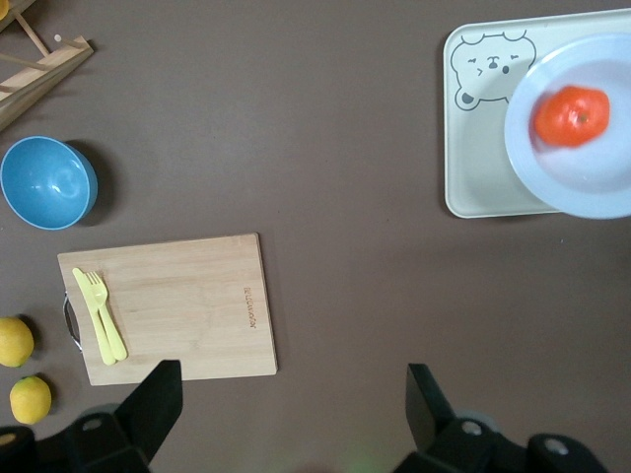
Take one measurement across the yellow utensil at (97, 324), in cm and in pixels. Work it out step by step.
Actual size ~ 16.8 cm
Edges: (78, 269), (111, 364)
Size in the image = sqrt((111 - 78)**2 + (364 - 269)**2) = 101 px
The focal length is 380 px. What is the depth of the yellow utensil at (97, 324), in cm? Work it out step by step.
Distance = focal length * actual size / size in the image = 380 * 16.8 / 101 = 63.2 cm
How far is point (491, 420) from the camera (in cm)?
63.9
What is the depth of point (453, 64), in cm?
53.2
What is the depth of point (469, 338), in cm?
61.2
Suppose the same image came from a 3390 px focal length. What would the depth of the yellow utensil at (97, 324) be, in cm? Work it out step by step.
Distance = focal length * actual size / size in the image = 3390 * 16.8 / 101 = 563.9 cm
